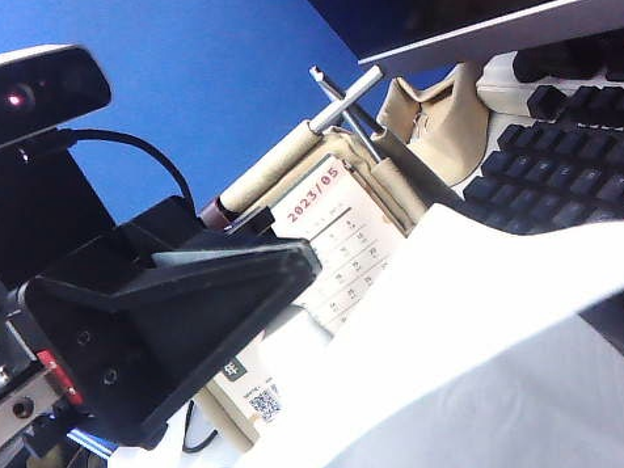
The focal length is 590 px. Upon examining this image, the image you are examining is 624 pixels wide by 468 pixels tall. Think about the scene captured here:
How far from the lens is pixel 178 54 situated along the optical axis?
0.53m

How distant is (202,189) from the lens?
0.57 metres

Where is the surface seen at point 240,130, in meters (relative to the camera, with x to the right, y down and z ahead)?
(-0.068, -0.098, 0.566)

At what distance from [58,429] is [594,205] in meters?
0.25

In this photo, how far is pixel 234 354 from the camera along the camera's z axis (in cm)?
17.2

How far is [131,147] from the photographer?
0.54 m

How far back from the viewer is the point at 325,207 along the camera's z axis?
1.055 feet

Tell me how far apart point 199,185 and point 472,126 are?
0.833 feet

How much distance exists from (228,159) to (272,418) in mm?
275

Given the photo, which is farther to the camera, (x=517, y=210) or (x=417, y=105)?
(x=417, y=105)

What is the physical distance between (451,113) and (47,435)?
388 millimetres

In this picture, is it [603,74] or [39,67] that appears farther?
[603,74]

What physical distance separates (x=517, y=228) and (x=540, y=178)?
0.105 ft

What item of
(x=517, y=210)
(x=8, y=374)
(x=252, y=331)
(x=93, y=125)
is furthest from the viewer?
(x=93, y=125)

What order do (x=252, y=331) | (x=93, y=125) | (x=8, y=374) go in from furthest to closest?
1. (x=93, y=125)
2. (x=8, y=374)
3. (x=252, y=331)

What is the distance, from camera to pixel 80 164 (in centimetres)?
53.2

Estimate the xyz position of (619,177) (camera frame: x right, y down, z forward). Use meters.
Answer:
(0.146, -0.027, 0.289)

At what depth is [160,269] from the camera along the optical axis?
0.576ft

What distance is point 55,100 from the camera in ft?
0.65

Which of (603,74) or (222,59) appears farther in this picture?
(222,59)

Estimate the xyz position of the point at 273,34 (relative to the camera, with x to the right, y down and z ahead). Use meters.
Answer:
(-0.035, -0.182, 0.549)

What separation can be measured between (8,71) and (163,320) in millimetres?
90

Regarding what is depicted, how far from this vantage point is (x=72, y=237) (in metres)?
0.21
